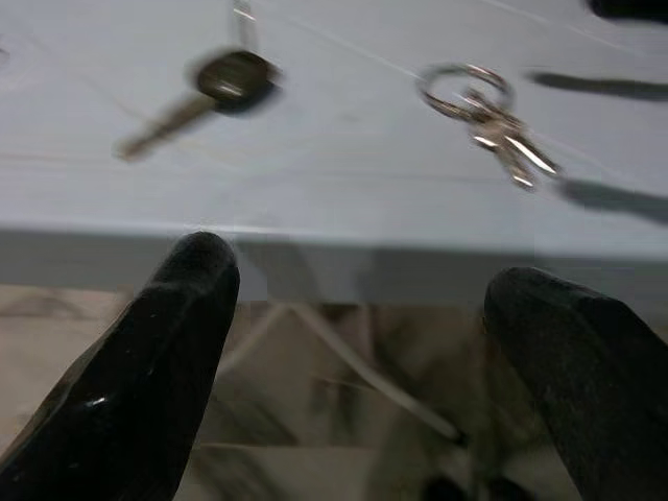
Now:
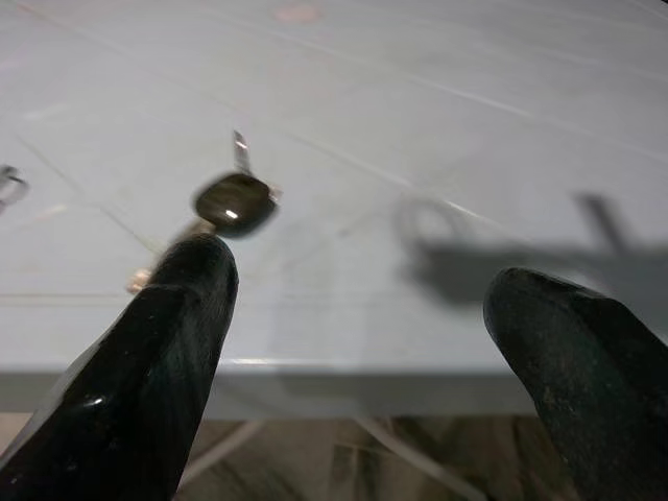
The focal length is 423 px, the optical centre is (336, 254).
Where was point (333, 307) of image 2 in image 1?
[339, 184]
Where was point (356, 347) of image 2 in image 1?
[362, 220]
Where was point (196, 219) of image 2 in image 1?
[192, 92]
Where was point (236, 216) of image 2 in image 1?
[238, 92]
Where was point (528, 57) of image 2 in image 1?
out of view
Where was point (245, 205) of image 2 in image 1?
[247, 81]
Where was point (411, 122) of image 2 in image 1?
[423, 20]
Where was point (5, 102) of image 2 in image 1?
out of view
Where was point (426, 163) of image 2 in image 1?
[438, 58]
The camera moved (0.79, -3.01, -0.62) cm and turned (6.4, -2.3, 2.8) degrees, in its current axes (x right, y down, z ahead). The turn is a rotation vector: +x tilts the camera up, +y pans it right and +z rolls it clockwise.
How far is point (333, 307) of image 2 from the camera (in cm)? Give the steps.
Same point in image 1: (339, 184)
Lens distortion: small
Corrected for the turn = (339, 184) rotated by (-6.4, 2.3, -2.8) degrees = (354, 231)
Shift in y = 231 - 307 = -76 px
Pixels from centre = 231 - 254 = -23 px
Depth = (focal length · move down - pixels from centre · move ahead) / shift = (423 · (-3.01) - (-23) · (-0.62)) / (-76) = (-1273.23 - 14.26) / (-76) = -1287.49 / (-76) = 16.9 cm
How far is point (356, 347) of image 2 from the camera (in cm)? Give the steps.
Same point in image 1: (362, 220)
Lens distortion: small
Corrected for the turn = (362, 220) rotated by (-6.4, 2.3, -2.8) degrees = (378, 266)
Shift in y = 266 - 347 = -81 px
Pixels from centre = 266 - 254 = 12 px
Depth = (focal length · move down - pixels from centre · move ahead) / shift = (423 · (-3.01) - 12 · (-0.62)) / (-81) = (-1273.23 - (-7.44)) / (-81) = -1265.79 / (-81) = 15.6 cm
